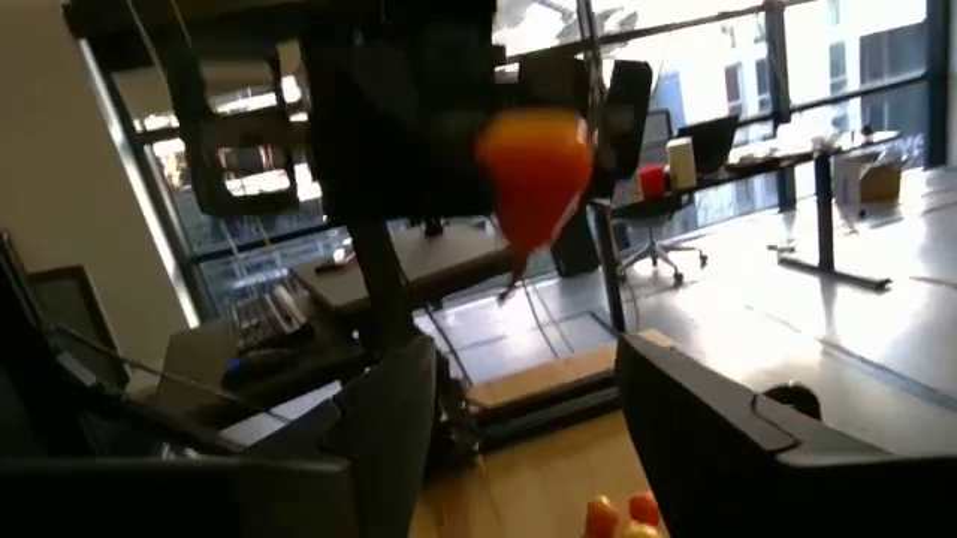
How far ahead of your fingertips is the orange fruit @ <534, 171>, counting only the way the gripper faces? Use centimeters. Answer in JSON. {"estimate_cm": 1.8}
